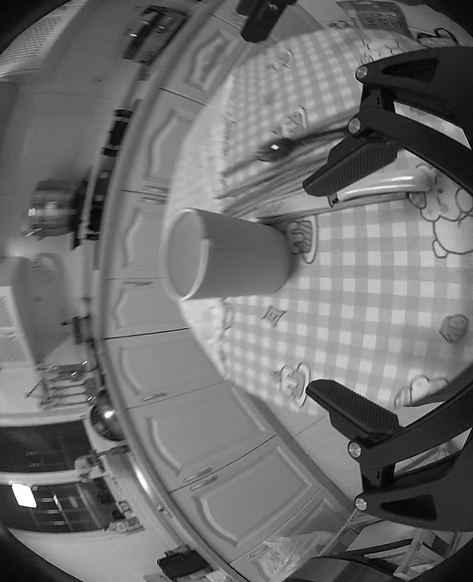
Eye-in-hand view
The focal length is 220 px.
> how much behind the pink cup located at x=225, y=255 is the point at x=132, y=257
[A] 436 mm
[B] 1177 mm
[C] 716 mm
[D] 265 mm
[C] 716 mm
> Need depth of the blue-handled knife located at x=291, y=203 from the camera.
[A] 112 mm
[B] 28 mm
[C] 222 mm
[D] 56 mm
[C] 222 mm
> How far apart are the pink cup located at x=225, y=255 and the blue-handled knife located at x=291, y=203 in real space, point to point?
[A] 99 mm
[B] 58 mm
[A] 99 mm
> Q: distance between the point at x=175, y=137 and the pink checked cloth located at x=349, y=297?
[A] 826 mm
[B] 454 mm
[A] 826 mm
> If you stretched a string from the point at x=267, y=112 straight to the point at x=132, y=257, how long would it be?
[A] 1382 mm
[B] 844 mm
[B] 844 mm
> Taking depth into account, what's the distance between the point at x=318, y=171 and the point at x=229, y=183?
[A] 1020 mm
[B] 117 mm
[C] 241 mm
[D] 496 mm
[C] 241 mm
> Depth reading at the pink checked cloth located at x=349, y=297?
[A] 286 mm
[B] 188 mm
[B] 188 mm
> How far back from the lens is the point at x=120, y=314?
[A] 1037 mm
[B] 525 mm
[A] 1037 mm
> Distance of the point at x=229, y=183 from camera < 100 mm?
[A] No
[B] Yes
[A] No
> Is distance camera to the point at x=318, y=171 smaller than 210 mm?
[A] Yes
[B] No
[A] Yes
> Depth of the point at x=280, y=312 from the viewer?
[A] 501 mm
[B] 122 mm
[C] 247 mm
[C] 247 mm
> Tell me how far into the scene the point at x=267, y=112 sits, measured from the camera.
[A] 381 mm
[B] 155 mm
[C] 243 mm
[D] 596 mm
[C] 243 mm
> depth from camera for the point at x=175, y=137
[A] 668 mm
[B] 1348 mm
[A] 668 mm
